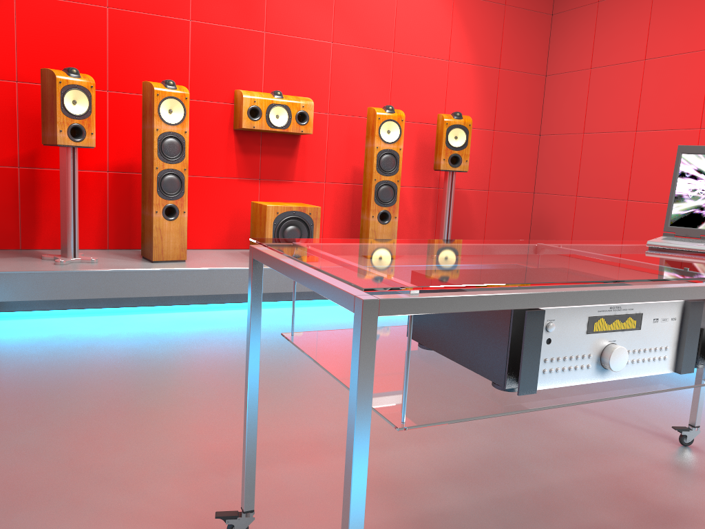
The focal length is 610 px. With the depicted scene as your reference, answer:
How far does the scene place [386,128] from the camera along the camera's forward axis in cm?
412

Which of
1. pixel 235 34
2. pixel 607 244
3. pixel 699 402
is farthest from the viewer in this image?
pixel 235 34

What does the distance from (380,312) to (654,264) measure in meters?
0.72

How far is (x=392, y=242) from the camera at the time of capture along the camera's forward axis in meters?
1.37

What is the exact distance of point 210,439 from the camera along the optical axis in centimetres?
189

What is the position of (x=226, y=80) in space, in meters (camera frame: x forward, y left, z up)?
(4.11, 0.85, 1.24)

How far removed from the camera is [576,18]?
4923 millimetres

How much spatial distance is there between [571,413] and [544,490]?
650mm

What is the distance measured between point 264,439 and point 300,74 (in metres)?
3.07

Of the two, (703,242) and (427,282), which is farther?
(703,242)

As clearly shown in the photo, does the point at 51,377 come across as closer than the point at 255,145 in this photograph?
Yes

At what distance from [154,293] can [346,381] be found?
2536 millimetres

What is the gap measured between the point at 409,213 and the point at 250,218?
55.2 inches

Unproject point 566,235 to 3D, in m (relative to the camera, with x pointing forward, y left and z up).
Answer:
(5.05, -1.77, 0.24)

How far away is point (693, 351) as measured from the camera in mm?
1171

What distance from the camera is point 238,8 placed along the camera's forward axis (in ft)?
13.4

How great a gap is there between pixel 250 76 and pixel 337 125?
72 cm

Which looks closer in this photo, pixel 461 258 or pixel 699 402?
pixel 461 258

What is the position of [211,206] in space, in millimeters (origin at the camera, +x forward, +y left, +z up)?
(4202, 974, 400)

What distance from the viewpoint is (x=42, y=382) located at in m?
2.27

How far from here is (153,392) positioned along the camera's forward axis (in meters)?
2.24

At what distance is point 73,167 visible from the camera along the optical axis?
3368mm

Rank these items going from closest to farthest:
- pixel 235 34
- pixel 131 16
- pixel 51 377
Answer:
pixel 51 377 → pixel 131 16 → pixel 235 34
